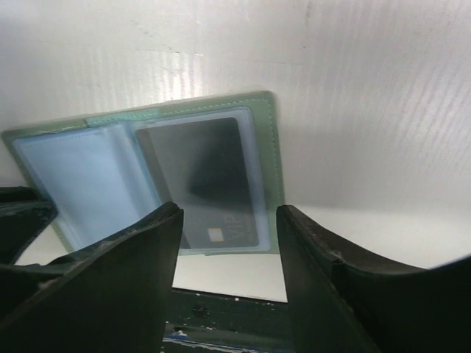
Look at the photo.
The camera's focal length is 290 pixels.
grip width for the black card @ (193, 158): 5 cm
